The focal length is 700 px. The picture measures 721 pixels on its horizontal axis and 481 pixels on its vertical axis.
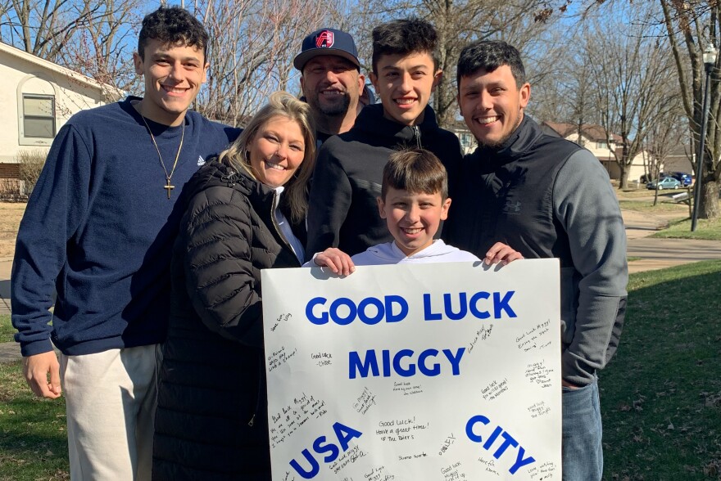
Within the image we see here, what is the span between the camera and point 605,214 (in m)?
2.78

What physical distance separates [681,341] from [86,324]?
6.41 metres

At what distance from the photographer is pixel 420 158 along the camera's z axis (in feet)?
9.44

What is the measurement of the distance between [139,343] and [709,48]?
2112 cm

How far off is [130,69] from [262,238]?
12.0 m

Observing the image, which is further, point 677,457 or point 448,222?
point 677,457

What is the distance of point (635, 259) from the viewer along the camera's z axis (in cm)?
1534

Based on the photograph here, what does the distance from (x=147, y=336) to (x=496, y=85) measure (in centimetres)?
193

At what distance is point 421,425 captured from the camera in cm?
277

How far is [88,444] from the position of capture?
3.16m

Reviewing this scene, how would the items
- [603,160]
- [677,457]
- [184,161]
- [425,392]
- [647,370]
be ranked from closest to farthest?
[425,392] → [184,161] → [677,457] → [647,370] → [603,160]

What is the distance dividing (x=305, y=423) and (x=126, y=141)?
4.97 ft

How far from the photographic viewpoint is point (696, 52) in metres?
23.5

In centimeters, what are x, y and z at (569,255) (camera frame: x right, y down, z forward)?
(89, 6, 295)

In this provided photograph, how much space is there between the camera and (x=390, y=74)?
3.25 m

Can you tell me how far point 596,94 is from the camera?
51.3m

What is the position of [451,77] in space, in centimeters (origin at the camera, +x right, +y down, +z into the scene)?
(303, -548, 2333)

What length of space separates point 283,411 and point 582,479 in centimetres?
131

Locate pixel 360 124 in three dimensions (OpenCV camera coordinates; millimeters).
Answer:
(-2, -547, 3285)

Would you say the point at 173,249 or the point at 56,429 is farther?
the point at 56,429

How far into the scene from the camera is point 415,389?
2.78 meters

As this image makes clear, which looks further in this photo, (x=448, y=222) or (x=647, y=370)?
(x=647, y=370)

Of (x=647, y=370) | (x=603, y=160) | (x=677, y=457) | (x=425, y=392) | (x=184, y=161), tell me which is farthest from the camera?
(x=603, y=160)
